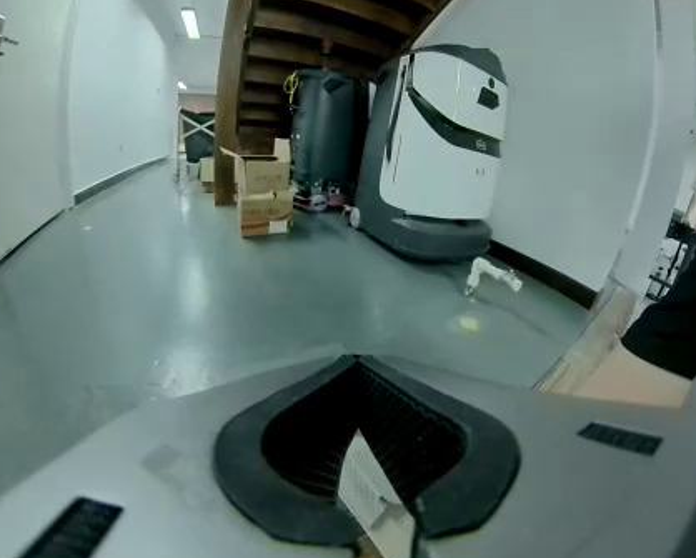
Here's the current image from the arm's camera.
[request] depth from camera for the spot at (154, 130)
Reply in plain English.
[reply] The depth at the spot at (154, 130) is 3.02m.
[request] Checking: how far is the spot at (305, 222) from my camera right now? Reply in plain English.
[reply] In camera coordinates, the spot at (305, 222) has a depth of 1.59m.
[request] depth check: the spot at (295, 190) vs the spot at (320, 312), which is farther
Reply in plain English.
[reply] Given the spot at (295, 190) and the spot at (320, 312), the farther one from the lens is the spot at (295, 190).
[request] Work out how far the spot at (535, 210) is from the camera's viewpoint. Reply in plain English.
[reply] The spot at (535, 210) appears at a camera distance of 1.11m.
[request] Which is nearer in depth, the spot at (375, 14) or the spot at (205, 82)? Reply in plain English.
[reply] Of the two, the spot at (375, 14) and the spot at (205, 82), the one nearest the camera is the spot at (375, 14).
